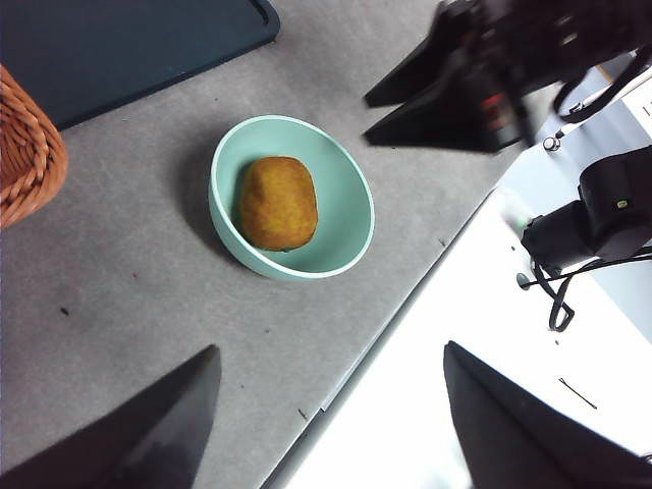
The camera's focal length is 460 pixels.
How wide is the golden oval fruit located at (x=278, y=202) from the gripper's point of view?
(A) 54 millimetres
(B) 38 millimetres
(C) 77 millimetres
(A)
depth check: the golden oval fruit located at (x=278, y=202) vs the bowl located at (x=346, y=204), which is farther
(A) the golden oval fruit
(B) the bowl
(B)
